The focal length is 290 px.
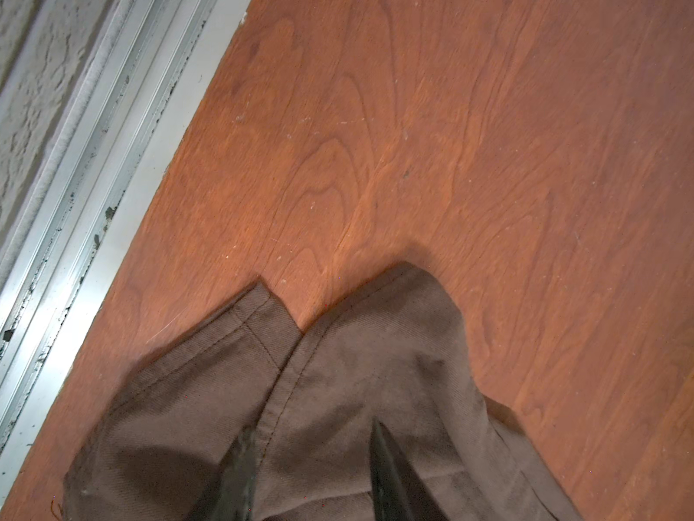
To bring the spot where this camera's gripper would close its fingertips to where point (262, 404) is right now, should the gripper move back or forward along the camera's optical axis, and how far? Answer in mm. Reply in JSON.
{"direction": "forward", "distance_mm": 118}

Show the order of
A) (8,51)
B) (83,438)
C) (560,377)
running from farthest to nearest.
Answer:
(560,377) > (83,438) > (8,51)

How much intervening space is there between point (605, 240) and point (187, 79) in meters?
0.367

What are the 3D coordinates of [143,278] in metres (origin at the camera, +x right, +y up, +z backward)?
(-0.139, -0.011, -0.184)

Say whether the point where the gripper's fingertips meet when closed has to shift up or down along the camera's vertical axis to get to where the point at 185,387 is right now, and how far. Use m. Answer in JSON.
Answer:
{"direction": "down", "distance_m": 0.031}

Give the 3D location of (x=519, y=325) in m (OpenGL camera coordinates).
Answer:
(0.150, -0.054, -0.273)

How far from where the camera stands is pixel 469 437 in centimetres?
25.1

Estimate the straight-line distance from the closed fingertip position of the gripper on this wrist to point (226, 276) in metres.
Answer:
0.135

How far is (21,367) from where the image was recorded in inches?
7.41

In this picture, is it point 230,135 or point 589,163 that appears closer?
point 230,135

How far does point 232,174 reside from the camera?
193 mm

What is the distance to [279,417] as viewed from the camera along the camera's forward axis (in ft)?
0.687

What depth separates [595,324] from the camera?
298 mm

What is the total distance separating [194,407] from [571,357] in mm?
331

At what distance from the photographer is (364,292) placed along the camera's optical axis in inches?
8.92

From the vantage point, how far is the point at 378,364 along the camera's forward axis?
0.777 feet

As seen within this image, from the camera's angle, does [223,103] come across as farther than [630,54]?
No

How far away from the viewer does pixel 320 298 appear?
0.219 m

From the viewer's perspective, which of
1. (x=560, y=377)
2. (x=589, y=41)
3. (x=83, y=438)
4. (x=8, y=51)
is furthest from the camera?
(x=560, y=377)

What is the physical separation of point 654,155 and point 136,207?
1.428 feet

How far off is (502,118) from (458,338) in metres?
0.166

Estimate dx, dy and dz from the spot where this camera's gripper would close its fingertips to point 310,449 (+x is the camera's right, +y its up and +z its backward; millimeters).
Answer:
(-18, -81, -121)

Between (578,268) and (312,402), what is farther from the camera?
(578,268)

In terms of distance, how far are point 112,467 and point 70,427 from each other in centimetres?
4.0

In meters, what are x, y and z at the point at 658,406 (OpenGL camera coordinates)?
(0.318, -0.141, -0.334)

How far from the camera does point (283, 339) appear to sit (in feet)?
0.695

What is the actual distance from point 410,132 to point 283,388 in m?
0.202
